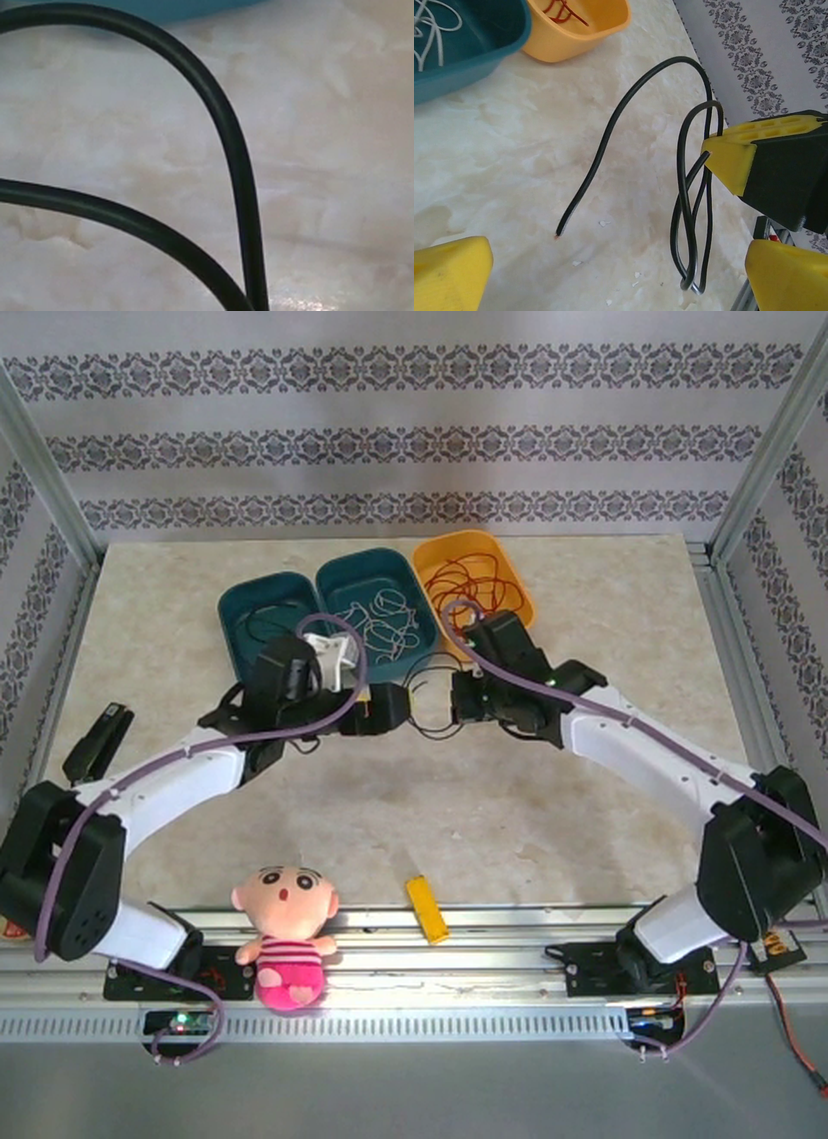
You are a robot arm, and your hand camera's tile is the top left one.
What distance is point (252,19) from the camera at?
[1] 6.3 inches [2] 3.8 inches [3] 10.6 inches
[3]

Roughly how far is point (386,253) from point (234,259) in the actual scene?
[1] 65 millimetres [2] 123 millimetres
[1]

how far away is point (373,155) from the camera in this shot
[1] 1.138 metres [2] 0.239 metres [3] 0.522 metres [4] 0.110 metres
[2]

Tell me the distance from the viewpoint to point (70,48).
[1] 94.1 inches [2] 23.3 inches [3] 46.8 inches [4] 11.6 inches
[4]

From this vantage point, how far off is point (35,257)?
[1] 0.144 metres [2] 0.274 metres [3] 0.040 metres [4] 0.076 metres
[2]

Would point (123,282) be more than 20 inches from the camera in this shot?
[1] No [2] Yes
[1]

